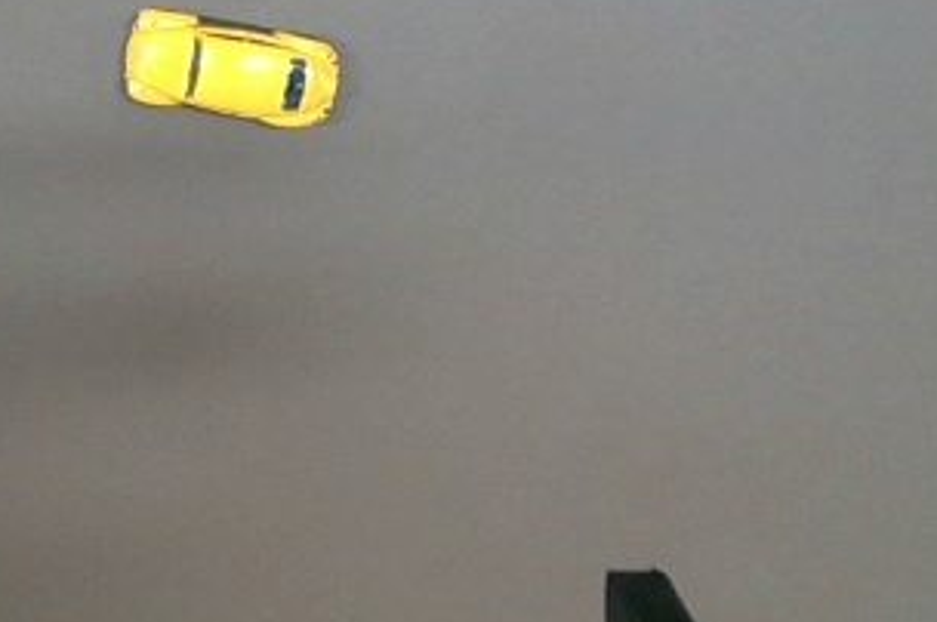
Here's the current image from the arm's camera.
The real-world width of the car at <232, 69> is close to 4 cm.
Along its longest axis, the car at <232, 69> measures 11 cm.
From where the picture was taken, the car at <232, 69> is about 57 cm away.
